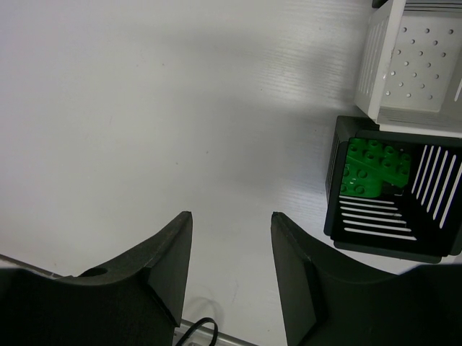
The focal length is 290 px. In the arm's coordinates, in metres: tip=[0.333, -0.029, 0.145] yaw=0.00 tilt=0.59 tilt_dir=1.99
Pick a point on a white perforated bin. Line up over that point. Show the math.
White perforated bin: at (409, 81)
Spot straight below the gripper: (273, 149)
Error right in the image ≈ 0.117 m
Error up in the image ≈ 0.070 m
Image right, in the arm's axes = (cos(yaw), sin(yaw)) = (cos(0.00), sin(0.00)) = (1.000, 0.000)
Image up, in the arm's axes = (-sin(yaw), cos(yaw)) = (0.000, 1.000)
Move = error right · image right + error up · image up = 0.117 · (1.000, 0.000) + 0.070 · (0.000, 1.000) = (0.117, 0.070) m
New position = tip + move = (0.333, -0.029) + (0.117, 0.070) = (0.450, 0.041) m
Distance to move = √(0.117² + 0.070²) = 0.136 m
Already lined up (within 0.02 m)? 0.136 ≥ 0.02, so no
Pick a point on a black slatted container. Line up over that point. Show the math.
Black slatted container: at (414, 223)
Spot straight below the gripper: (273, 149)
Error right in the image ≈ 0.123 m
Error up in the image ≈ -0.039 m
Image right, in the arm's axes = (cos(yaw), sin(yaw)) = (cos(0.00), sin(0.00)) = (1.000, 0.000)
Image up, in the arm's axes = (-sin(yaw), cos(yaw)) = (0.000, 1.000)
Move = error right · image right + error up · image up = 0.123 · (1.000, 0.000) + (-0.039) · (0.000, 1.000) = (0.123, -0.039) m
New position = tip + move = (0.333, -0.029) + (0.123, -0.039) = (0.456, -0.068) m
Distance to move = √(0.123² + (-0.039)²) = 0.129 m
Already lined up (within 0.02 m)? 0.129 ≥ 0.02, so no
